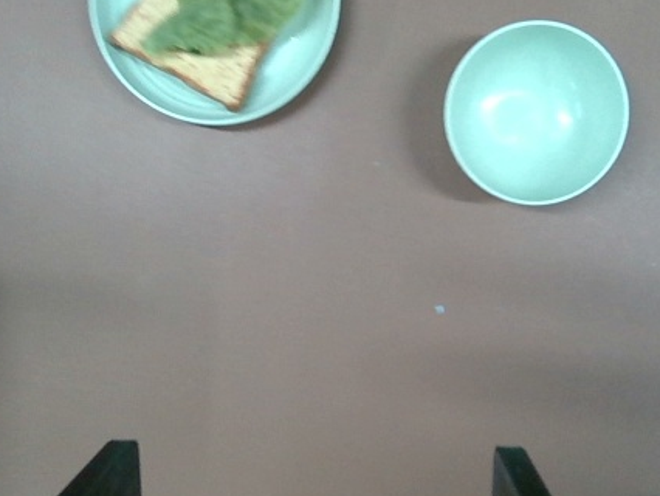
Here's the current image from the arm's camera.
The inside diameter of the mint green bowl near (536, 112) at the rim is 129 mm.
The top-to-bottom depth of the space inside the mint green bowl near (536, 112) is 40 mm.
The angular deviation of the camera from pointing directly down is 6 degrees.
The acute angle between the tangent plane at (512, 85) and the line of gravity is 70 degrees.
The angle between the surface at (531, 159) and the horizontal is 14 degrees.
